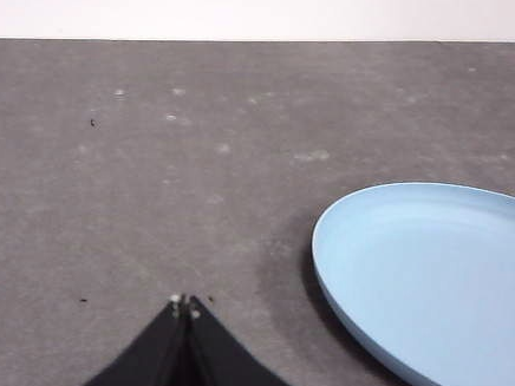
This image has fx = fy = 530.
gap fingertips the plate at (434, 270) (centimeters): 25
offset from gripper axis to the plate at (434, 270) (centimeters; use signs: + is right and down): 15, 8
